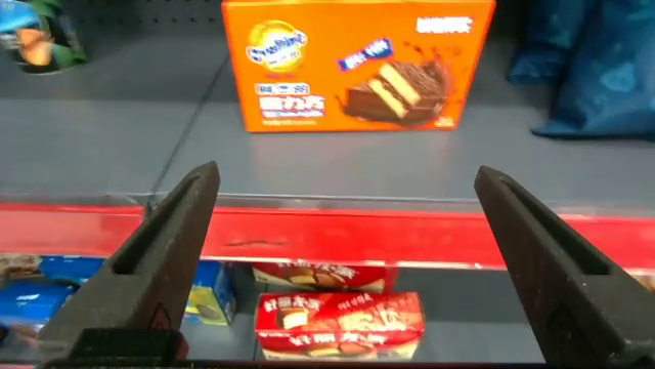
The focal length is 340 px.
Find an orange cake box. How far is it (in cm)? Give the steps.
Pixel: (357, 63)
Edges: (233, 66), (475, 66)
Size in pixels = 475 - 233 = 242 px
Real size ≈ 17.3 cm
Distance = focal length · real size / size in pixels = 340 · 17.3 / 242 = 24.3 cm
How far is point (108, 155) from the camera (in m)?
0.26
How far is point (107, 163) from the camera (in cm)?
25.7
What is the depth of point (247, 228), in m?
0.23
